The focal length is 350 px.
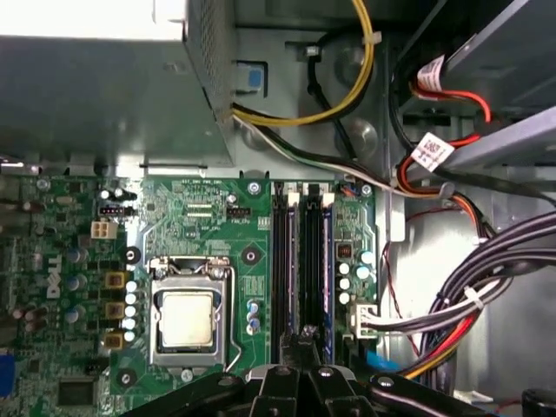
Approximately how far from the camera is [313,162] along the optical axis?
218 mm

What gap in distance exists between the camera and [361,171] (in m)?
0.217

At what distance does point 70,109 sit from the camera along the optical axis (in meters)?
0.125

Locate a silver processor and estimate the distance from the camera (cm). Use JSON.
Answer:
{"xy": [187, 317], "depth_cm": 20.8}

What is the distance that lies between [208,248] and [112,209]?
0.063 metres

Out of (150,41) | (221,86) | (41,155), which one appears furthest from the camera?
(41,155)

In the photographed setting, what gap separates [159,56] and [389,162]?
0.180m

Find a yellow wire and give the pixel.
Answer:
(347,96)

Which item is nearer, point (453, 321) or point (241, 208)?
point (453, 321)

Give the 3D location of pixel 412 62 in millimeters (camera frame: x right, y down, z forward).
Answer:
(74, -82, 186)

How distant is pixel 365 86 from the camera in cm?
17.4

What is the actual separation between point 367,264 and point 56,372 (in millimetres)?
202

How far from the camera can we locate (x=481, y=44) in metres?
0.147

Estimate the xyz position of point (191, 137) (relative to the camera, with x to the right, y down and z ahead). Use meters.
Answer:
(-0.040, -0.036, 0.163)

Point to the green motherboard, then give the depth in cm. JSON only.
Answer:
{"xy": [201, 218], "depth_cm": 21.9}

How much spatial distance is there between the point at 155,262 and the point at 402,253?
0.164 meters

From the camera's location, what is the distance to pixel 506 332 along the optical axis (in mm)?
242

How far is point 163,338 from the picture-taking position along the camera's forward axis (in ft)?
0.679

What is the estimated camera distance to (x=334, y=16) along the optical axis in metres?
0.224

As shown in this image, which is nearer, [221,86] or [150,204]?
[221,86]
